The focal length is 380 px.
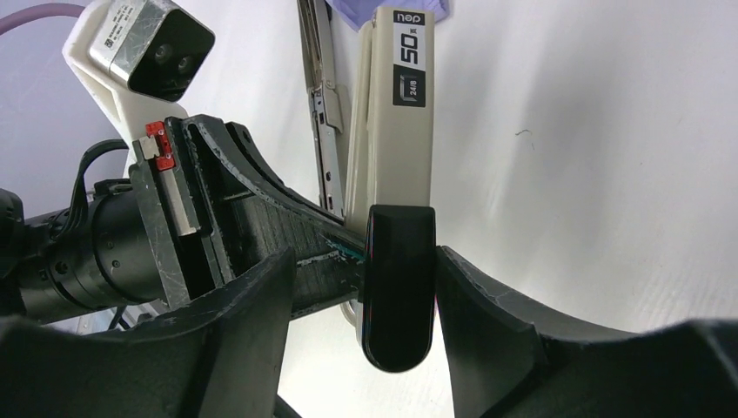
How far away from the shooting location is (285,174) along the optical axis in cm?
39.8

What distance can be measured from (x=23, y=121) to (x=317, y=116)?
0.499 metres

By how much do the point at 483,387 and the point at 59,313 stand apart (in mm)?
204

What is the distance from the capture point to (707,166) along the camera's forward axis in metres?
0.206

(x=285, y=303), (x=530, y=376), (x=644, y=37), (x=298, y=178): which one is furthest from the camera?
(x=298, y=178)

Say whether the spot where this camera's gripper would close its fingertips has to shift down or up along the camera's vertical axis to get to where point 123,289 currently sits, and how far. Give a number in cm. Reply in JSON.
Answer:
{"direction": "down", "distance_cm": 2.1}

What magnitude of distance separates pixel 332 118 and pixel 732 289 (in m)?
0.292

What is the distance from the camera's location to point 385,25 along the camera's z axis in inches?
6.07

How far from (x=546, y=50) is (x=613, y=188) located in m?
0.104

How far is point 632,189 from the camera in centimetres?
22.5

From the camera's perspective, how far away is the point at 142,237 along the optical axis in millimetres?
169

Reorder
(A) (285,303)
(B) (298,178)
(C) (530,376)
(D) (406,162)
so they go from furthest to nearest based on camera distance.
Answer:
(B) (298,178) > (D) (406,162) > (A) (285,303) > (C) (530,376)

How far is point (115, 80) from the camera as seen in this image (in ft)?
0.521

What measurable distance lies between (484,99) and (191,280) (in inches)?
9.15

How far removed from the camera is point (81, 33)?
0.154m

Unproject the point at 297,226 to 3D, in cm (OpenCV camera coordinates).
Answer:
(-3.3, 0.8, 17.7)

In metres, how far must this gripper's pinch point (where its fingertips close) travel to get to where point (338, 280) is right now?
0.036

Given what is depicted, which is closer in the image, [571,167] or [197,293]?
[197,293]

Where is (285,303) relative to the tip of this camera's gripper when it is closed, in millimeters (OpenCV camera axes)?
(-26, 15, -22)

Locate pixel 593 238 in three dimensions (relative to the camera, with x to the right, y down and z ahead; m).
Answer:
(0.142, 0.017, 0.234)

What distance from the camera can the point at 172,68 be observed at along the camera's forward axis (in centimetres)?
17.8

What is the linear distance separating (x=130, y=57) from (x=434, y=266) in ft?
0.499

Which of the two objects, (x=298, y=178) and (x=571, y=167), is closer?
(x=571, y=167)

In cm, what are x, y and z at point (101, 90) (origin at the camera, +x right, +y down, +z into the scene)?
(-11.2, -5.0, 15.6)

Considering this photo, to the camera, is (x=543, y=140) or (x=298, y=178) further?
(x=298, y=178)

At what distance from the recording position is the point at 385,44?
15.4 centimetres

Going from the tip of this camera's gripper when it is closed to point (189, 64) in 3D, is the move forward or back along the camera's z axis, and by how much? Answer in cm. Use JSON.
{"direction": "forward", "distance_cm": 3.7}
